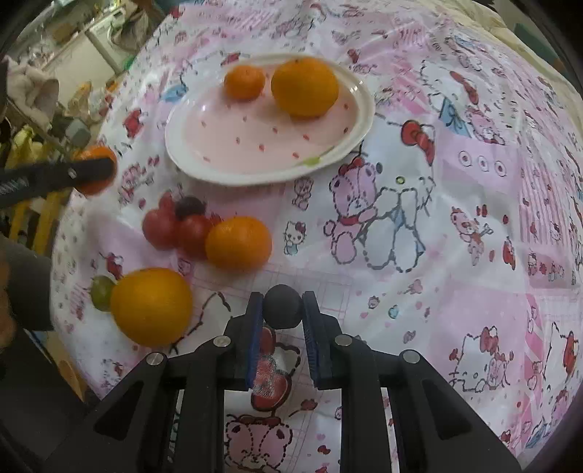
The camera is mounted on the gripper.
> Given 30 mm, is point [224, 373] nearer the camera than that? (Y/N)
N.
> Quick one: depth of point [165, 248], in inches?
6.5 in.
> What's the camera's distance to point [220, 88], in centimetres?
20.7 cm.
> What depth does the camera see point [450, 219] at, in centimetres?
14.1 cm.
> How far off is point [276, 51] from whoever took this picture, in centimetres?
22.5 cm.
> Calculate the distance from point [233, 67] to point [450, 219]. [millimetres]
277 mm.
